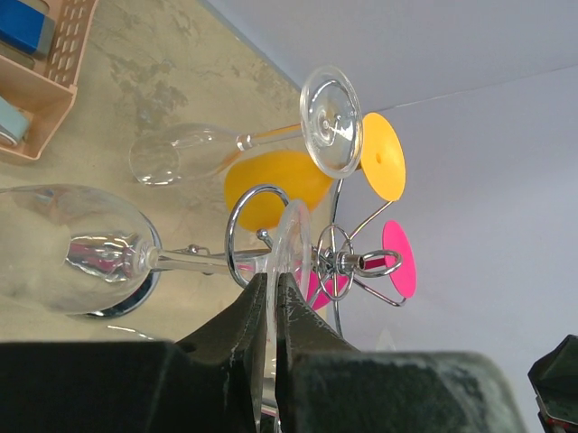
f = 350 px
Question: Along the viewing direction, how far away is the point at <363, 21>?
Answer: 66.7 cm

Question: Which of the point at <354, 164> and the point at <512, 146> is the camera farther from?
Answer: the point at <512, 146>

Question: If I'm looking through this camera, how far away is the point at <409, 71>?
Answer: 81.6 cm

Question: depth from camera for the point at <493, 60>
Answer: 76.3 cm

